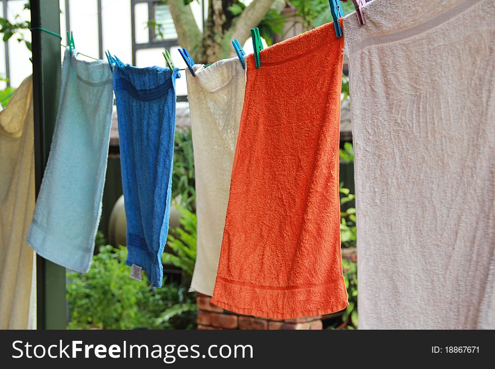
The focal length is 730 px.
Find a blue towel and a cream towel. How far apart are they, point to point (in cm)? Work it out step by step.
Blue towel: pixel (145, 160), depth ~ 171.8 cm
Cream towel: pixel (213, 155), depth ~ 171.2 cm
Gap in the image plane ~ 15.9 cm
Depth gap = 171.8 - 171.2 = 0.6 cm
Distance = sqrt(gap in the image plane**2 + depth gap**2) = sqrt(15.9**2 + 0.6**2) = 15.9 cm
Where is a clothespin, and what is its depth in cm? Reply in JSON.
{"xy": [256, 46], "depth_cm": 151.6}
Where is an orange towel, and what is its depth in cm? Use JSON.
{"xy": [286, 185], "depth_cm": 146.3}
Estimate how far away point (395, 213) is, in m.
1.342
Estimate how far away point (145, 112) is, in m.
1.716
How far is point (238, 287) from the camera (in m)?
1.480
